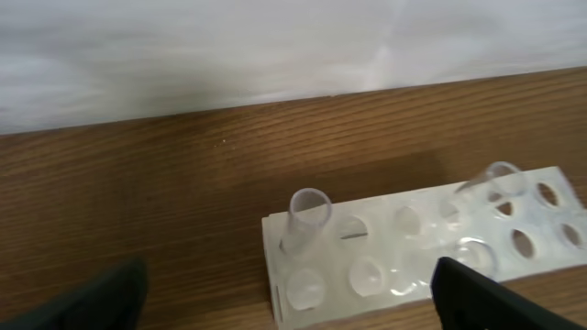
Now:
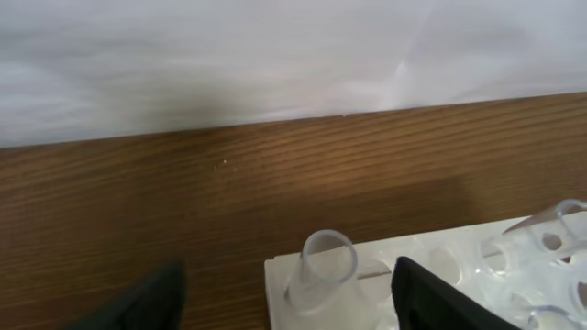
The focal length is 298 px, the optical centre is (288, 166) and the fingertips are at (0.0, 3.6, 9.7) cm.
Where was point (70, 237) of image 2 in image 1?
[88, 211]
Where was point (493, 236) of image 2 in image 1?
[448, 194]
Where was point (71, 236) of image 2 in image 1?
[90, 210]
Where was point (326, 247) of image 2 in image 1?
[309, 203]
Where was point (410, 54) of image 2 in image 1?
[390, 39]
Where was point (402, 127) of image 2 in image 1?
[384, 106]
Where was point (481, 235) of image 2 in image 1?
[439, 195]
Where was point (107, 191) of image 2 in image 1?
[119, 169]
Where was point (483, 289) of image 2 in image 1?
[439, 238]
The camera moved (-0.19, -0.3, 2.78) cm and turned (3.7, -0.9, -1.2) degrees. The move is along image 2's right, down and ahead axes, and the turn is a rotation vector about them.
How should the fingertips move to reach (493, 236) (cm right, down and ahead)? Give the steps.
Same point in image 1: (448, 194)
Lens distortion: small
With the camera's turn undone = (448, 194) rotated by (-3.7, 0.9, 1.2) degrees = (455, 217)
Disparity in x = 455 - 493 = -38 px
Pixels from centre = 455 - 288 = 167 px
Depth = (focal length * move right - pixels from centre * move ahead) / disparity = (298 * (-0.19) - 167 * 2.78) / (-38) = (-56.62 - 464.26) / (-38) = -520.88 / (-38) = 13.7 cm
Right of the camera: about 9.6 cm
Down from the camera: about 3.3 cm
From the fingertips = (right, down, depth) - fingertips = (9.6, 3.3, 13.7) - (0.0, 3.6, 9.7) = (9.6, -0.3, 4.0) cm
Between the fingers? no
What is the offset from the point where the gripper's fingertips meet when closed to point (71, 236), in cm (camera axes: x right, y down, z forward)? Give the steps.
Same point in image 1: (90, 210)
Lens distortion: small
With the camera's turn undone = (90, 210) rotated by (-3.7, 0.9, 1.2) degrees = (93, 225)
Disparity in x = 93 - 71 = 22 px
Pixels from centre = 93 - 288 = -195 px
Depth = (focal length * move right - pixels from centre * move ahead) / disparity = (298 * (-0.19) - (-195) * 2.78) / 22 = (-56.62 - (-542.1)) / 22 = 485.48 / 22 = 22.1 cm
Right of the camera: about -16.3 cm
Down from the camera: about 5.3 cm
From the fingertips = (right, down, depth) - fingertips = (-16.3, 5.3, 22.1) - (0.0, 3.6, 9.7) = (-16.3, 1.7, 12.4) cm
Between the fingers? no
